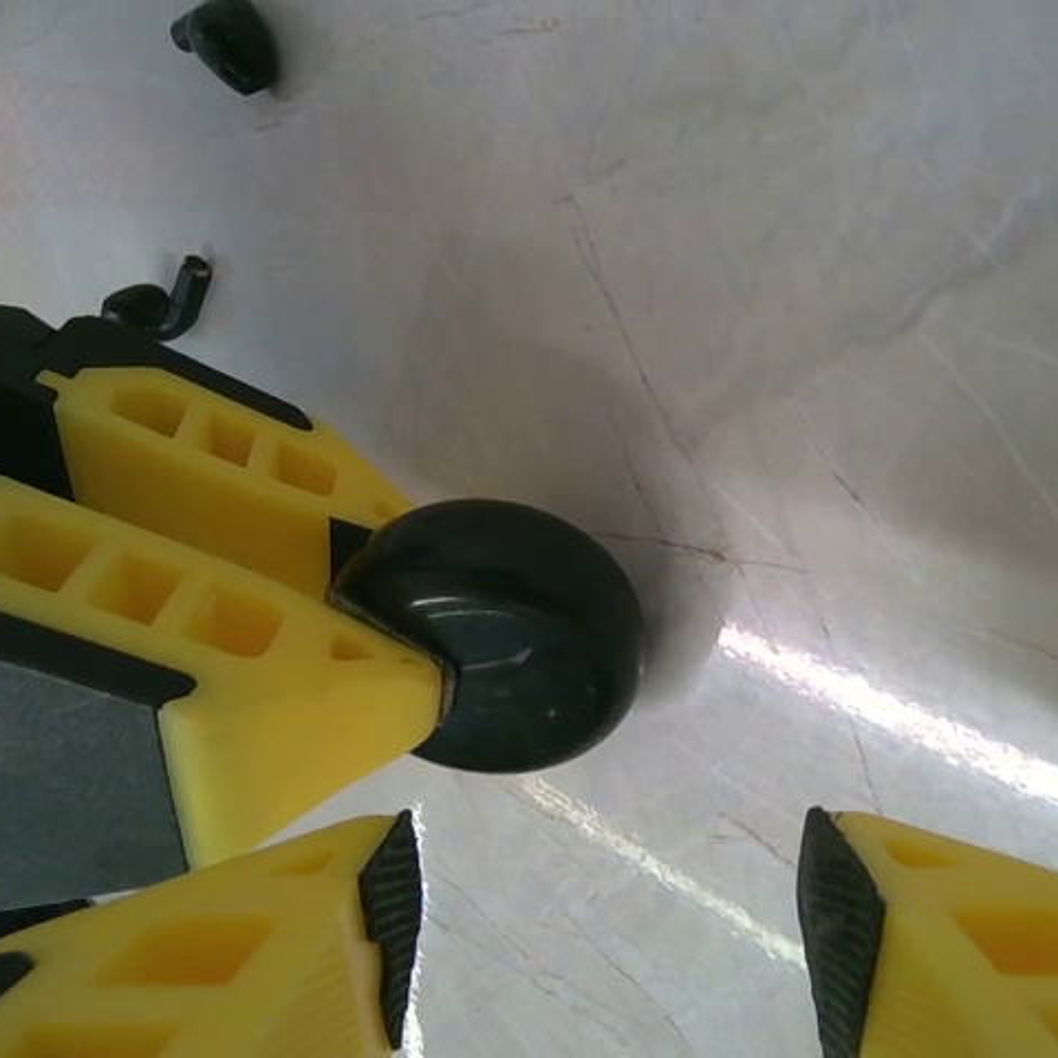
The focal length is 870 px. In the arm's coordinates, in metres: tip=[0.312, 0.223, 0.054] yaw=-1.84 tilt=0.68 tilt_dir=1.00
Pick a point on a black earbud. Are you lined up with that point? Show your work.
Black earbud: at (225, 40)
Going straight down, the gripper lands at: (794, 704)
Offset right in the image ≈ -0.113 m
Offset up in the image ≈ 0.106 m
Image right, in the arm's axes = (cos(yaw), sin(yaw)) = (cos(-1.84), sin(-1.84)) = (-0.266, -0.964)
Image up, in the arm's axes = (-sin(yaw), cos(yaw)) = (0.964, -0.266)
Move = offset right × image right + offset up × image up = -0.113 × (-0.266, -0.964) + 0.106 × (0.964, -0.266) = (0.132, 0.081) m
New position = tip + move = (0.312, 0.223) + (0.132, 0.081) = (0.444, 0.304) m
Length of the move = √(0.132² + 0.081²) = 0.155 m
Lined up (within 0.02 m)? 0.155 ≥ 0.02, so no
